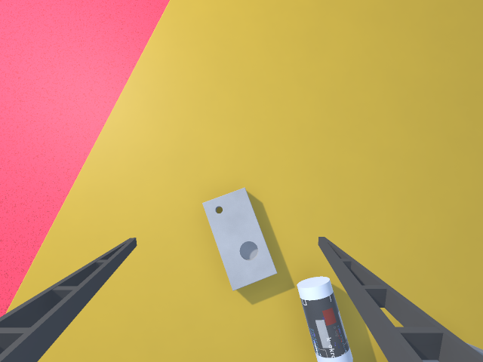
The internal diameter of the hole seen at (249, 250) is 2.5 centimetres.
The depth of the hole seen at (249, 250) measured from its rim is 1.0 centimetres.
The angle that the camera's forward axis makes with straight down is 9 degrees.
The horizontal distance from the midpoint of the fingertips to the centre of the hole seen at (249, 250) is 3.6 centimetres.
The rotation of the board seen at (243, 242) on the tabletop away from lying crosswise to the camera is 70 degrees.
